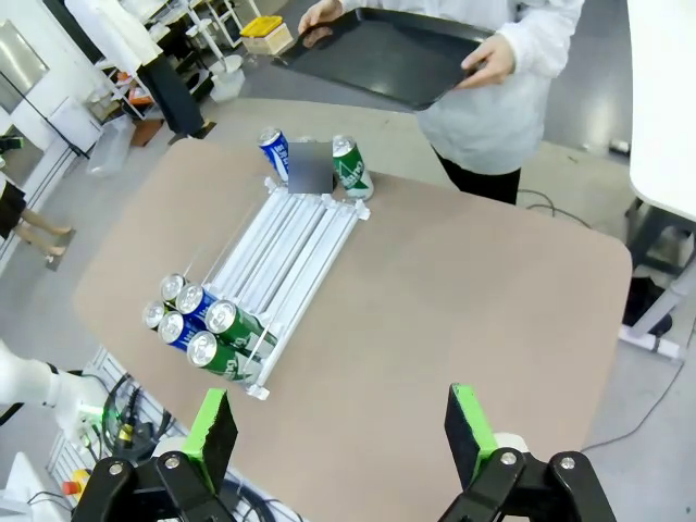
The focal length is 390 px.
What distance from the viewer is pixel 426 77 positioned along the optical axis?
1.811ft

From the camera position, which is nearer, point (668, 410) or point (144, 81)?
point (668, 410)

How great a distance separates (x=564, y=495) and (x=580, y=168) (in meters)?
1.94

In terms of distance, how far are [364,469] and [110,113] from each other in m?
4.16

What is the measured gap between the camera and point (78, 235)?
2714 millimetres

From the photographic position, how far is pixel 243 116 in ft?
8.48

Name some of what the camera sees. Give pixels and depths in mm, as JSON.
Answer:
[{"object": "rack", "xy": [293, 256], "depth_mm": 717}]

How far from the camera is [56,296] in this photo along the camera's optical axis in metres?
2.47

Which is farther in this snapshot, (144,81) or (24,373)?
(144,81)

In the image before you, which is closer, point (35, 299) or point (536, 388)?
point (536, 388)

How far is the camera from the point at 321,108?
2.35 meters

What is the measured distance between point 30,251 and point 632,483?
15.336ft

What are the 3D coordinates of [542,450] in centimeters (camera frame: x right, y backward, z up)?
(26.0, -45.2, -24.2)

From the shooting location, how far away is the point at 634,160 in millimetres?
603

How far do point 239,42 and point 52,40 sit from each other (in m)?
2.03

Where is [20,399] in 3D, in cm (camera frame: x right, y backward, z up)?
(-71.8, -61.7, -28.1)

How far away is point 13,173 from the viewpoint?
2.94 metres

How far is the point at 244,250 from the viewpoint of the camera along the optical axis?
0.76 meters
